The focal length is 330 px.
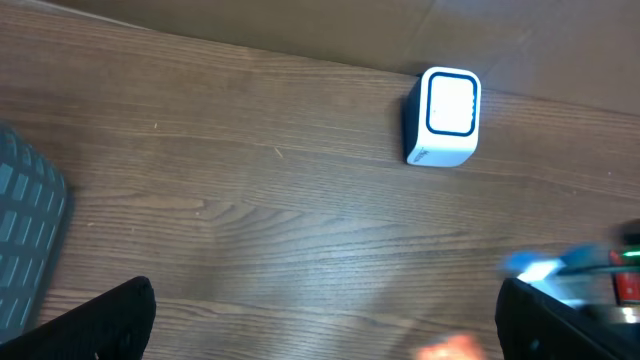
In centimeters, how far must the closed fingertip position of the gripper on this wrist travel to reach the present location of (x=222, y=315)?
34.1

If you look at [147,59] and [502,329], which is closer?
[502,329]

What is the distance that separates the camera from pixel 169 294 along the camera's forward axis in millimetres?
386

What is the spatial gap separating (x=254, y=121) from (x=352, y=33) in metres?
0.194

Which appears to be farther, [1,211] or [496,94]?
[496,94]

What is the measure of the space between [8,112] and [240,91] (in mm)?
301

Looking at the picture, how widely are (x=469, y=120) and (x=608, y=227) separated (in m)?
0.309

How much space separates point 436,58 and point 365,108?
5.42 inches

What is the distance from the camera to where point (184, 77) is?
0.481 meters

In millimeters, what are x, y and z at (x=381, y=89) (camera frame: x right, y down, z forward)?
(96, -150, 530)

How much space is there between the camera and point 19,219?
292 mm

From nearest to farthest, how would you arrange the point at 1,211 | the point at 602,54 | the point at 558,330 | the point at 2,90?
the point at 558,330 → the point at 1,211 → the point at 2,90 → the point at 602,54

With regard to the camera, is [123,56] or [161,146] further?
[123,56]

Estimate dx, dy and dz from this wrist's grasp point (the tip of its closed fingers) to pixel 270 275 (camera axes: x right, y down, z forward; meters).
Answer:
(-0.065, 0.086, 0.316)

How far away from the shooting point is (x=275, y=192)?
1.466 feet

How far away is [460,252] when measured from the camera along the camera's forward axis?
1.518ft

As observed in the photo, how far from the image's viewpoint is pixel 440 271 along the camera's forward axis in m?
0.449

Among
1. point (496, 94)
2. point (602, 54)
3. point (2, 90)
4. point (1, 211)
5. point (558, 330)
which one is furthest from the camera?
point (496, 94)

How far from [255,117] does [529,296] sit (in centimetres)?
44.4

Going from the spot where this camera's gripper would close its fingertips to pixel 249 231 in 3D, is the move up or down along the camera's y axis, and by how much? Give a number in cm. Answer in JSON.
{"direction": "down", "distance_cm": 3.2}

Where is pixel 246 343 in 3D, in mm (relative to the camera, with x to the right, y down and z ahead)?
(-90, 192, 383)

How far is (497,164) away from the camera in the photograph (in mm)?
520

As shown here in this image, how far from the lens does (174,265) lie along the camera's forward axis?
1.304 feet

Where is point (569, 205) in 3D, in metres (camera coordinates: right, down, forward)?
(0.398, 0.039, 0.518)

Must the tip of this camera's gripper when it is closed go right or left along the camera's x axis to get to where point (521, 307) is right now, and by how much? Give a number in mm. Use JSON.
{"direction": "right", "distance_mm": 50}

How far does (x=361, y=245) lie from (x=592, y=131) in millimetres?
484

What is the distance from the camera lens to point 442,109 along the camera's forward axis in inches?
17.43
